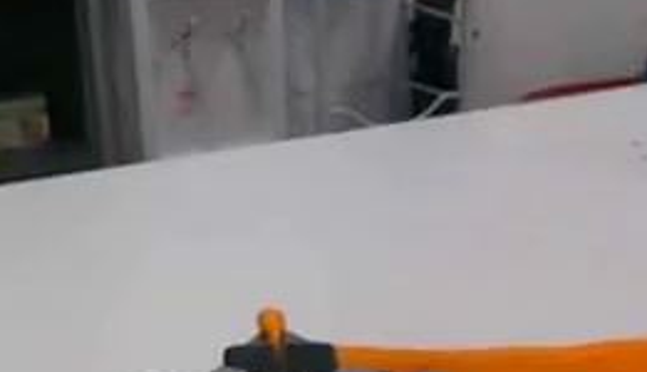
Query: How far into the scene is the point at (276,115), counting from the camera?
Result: Approximately 1603 mm
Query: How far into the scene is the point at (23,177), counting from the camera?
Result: Approximately 1486 mm
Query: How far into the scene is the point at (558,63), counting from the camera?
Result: Approximately 2296 mm
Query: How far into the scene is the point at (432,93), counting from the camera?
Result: Approximately 1944 mm
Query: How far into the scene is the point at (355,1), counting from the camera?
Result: Approximately 1979 mm
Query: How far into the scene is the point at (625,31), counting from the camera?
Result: Approximately 2345 mm
